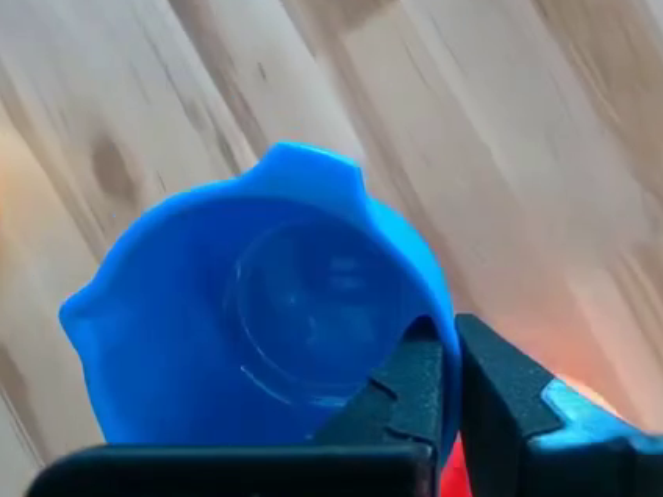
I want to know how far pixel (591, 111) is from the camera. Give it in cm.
19.0
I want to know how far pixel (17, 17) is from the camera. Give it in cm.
26.5
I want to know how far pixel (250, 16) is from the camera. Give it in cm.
23.0
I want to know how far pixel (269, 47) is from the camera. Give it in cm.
22.8
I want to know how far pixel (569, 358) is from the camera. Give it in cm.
19.8
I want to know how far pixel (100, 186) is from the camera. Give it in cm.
25.7
